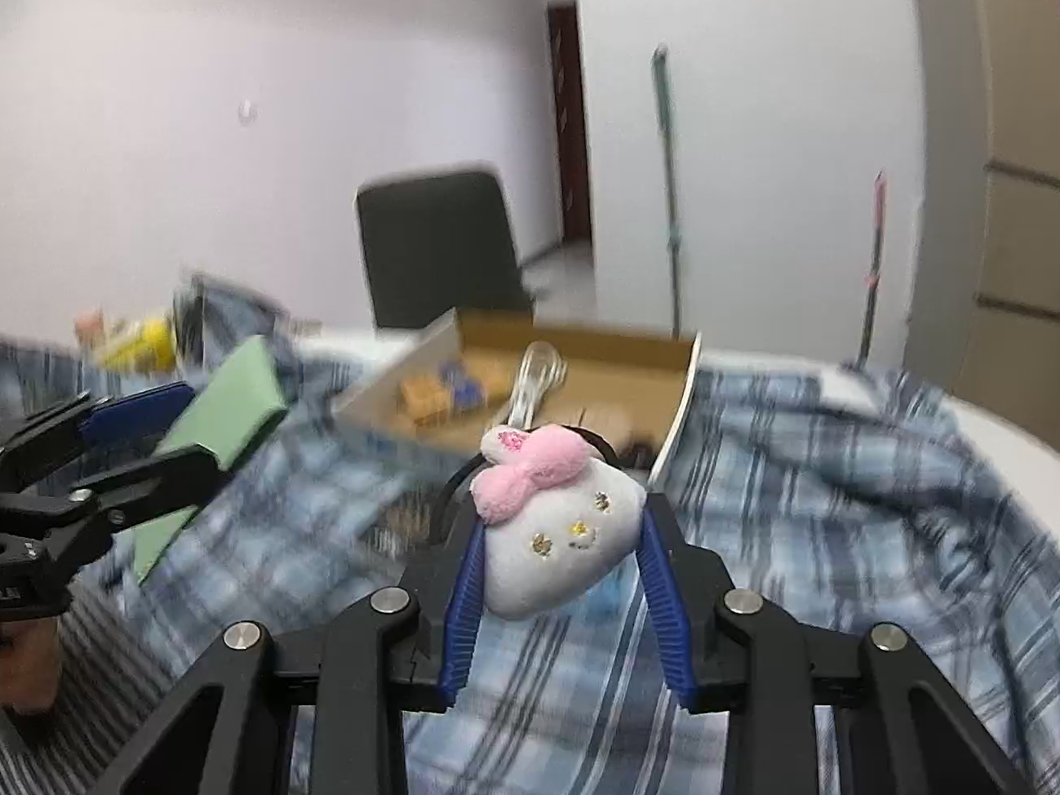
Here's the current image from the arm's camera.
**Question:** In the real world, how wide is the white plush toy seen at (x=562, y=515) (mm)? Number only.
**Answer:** 35

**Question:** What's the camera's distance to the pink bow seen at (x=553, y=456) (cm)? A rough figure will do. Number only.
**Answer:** 11

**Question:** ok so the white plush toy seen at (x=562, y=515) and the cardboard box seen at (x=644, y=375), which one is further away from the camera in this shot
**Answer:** cardboard box

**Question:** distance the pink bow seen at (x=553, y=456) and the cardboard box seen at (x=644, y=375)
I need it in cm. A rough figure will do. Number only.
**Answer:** 34

